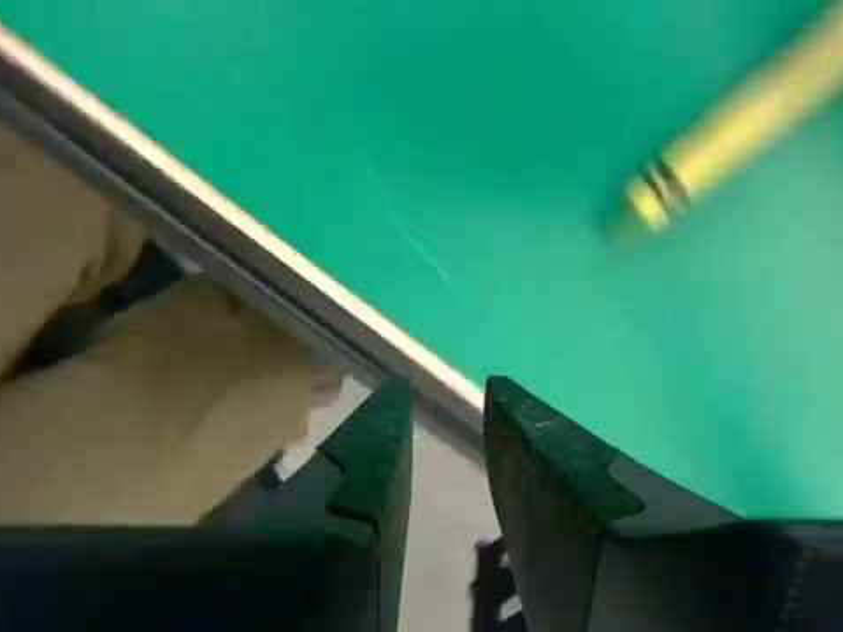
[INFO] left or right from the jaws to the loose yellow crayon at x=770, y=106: right
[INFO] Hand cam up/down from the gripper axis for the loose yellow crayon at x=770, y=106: up
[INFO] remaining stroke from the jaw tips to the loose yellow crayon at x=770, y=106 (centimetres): 4
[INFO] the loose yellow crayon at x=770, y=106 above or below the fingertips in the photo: above
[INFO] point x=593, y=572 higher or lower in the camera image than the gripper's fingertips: lower
